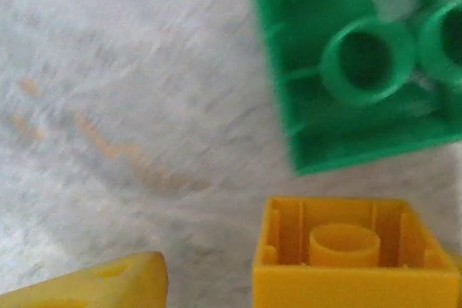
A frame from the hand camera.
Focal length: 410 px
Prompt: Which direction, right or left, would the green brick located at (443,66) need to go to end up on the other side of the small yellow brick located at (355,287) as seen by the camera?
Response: Left

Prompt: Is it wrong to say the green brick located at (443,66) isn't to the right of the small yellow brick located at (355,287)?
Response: Yes

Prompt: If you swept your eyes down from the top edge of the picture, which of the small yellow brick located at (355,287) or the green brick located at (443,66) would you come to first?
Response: The green brick

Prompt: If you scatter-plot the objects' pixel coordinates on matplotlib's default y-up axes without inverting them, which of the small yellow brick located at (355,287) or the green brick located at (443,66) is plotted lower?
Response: The green brick

